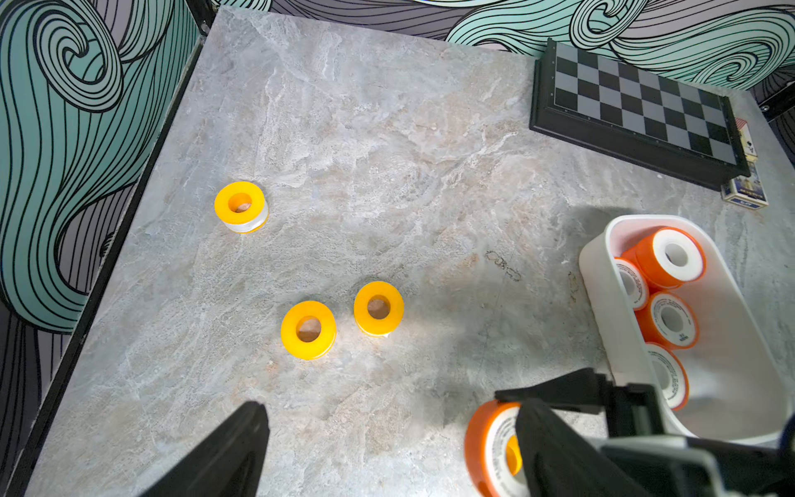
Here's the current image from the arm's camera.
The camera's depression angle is 66°.
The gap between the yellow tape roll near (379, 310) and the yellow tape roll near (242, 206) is 16 centimeters.
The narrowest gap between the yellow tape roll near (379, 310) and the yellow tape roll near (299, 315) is 2 centimeters.
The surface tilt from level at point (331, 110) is 0°.
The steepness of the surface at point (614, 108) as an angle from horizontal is 1°.
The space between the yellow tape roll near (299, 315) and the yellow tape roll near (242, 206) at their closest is 12 centimeters.
